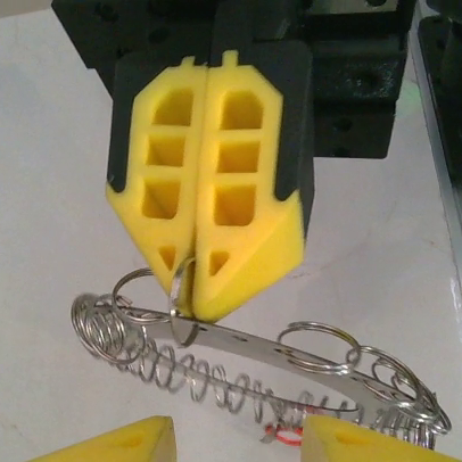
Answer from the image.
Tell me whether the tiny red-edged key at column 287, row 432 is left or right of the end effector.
right

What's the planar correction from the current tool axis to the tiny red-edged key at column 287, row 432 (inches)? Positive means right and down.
1.4, 6.5

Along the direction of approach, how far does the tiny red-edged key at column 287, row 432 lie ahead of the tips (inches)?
6.4

